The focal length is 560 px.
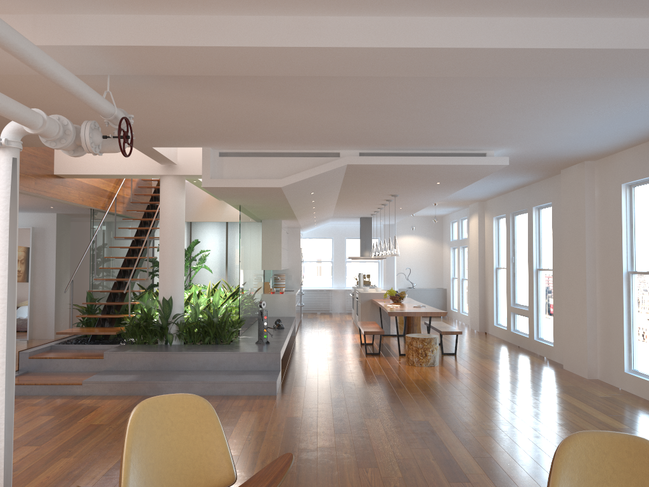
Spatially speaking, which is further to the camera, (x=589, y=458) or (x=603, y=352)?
(x=603, y=352)

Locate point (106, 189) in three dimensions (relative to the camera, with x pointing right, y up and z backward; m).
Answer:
(-3.55, 0.88, -9.16)

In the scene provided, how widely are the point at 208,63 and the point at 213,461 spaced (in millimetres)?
2244

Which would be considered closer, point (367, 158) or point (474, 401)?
point (474, 401)

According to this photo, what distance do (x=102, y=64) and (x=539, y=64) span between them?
2.64m

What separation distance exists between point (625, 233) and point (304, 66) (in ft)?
15.5

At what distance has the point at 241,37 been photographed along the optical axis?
3.11 meters

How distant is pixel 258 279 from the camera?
34.9 feet

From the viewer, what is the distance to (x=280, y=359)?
6.67 meters

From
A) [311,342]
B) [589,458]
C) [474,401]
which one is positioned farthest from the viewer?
[311,342]

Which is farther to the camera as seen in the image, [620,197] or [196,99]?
[620,197]

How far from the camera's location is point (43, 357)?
6642 mm

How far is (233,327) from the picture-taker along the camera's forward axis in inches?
303

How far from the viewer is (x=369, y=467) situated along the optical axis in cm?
393

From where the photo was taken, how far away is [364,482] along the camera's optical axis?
3.67 meters

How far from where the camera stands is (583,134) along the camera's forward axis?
18.3 ft

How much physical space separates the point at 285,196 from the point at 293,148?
926 millimetres

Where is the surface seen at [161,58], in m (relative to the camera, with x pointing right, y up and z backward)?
(-0.96, 1.08, -3.29)

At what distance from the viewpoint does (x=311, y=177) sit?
6275 millimetres

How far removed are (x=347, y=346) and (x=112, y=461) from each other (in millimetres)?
5893

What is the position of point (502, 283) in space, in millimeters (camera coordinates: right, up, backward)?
(3422, -760, -10780)

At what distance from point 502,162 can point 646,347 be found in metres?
2.51

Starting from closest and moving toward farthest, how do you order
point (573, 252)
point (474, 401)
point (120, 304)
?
point (474, 401)
point (573, 252)
point (120, 304)
